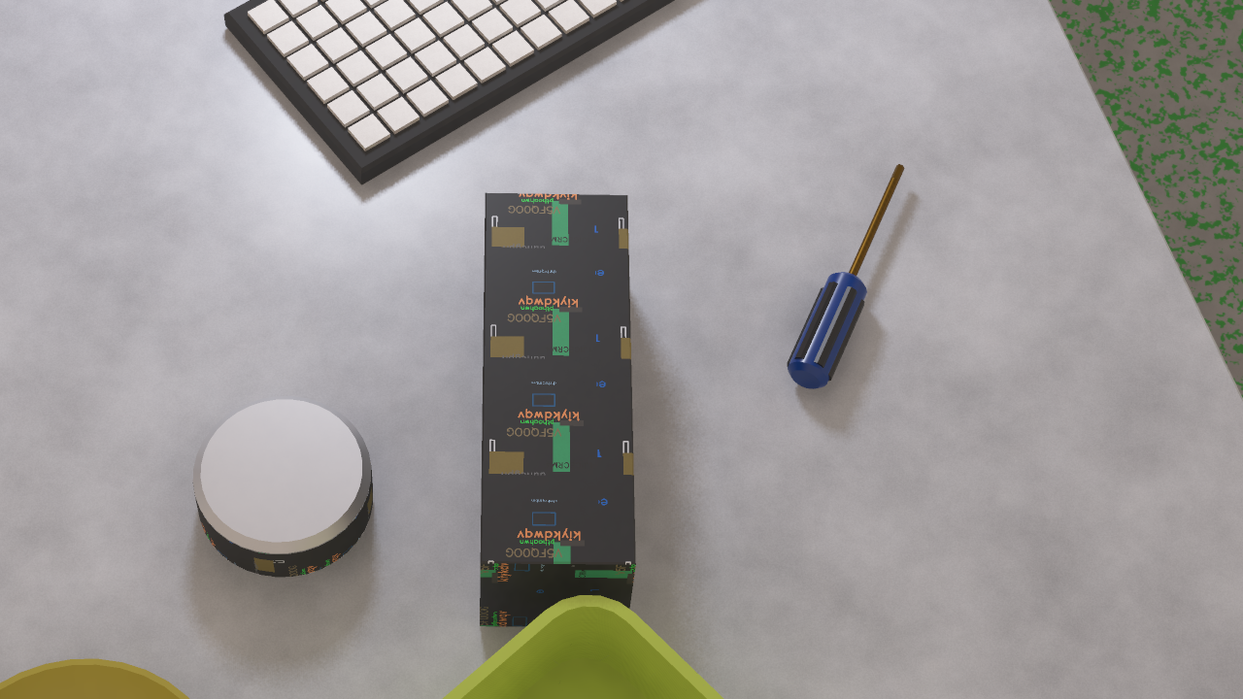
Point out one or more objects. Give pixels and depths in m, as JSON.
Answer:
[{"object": "screwdriver", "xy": [835, 313], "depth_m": 1.249}, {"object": "can", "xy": [284, 486], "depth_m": 1.169}]

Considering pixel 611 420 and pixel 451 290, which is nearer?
pixel 611 420

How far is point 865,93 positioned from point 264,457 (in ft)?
1.311

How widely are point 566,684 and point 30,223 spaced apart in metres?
0.378

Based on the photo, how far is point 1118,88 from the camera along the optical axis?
2530mm

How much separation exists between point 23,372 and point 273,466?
0.500 ft

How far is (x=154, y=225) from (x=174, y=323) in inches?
2.40

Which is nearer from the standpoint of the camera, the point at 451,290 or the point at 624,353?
the point at 624,353

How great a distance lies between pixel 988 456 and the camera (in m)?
1.238

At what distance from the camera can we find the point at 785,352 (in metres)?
1.262

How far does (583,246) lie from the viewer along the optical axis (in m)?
1.203

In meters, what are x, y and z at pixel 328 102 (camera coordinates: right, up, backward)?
(-0.156, 0.132, -1.309)

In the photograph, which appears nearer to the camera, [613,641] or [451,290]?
[613,641]

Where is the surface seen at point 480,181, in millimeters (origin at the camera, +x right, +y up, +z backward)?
(-75, 90, -1305)

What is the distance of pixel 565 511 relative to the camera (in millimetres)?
1129

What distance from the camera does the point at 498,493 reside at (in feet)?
3.713

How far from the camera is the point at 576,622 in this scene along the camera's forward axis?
3.707 ft

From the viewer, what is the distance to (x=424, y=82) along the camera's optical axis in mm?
1319
